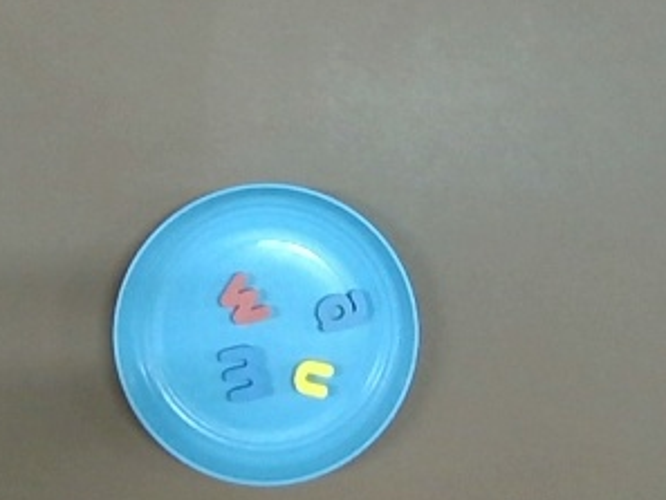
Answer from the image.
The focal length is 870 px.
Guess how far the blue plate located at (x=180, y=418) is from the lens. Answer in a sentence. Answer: The depth of the blue plate located at (x=180, y=418) is 57.6 cm.
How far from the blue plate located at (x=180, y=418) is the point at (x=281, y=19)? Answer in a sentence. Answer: The real-world distance between the point at (x=281, y=19) and the blue plate located at (x=180, y=418) is approximately 27.3 cm.
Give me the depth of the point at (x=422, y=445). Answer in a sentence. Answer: In this image, the depth of the point at (x=422, y=445) is roughly 60.2 cm.
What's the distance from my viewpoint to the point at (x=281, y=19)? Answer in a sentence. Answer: The point at (x=281, y=19) is at a depth of 57.2 cm.
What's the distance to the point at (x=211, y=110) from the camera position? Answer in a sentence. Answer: From the viewpoint of this photo, the point at (x=211, y=110) is 57.4 cm away.
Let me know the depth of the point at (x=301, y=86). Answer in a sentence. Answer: The estimated depth of the point at (x=301, y=86) from the camera is 57.7 cm.
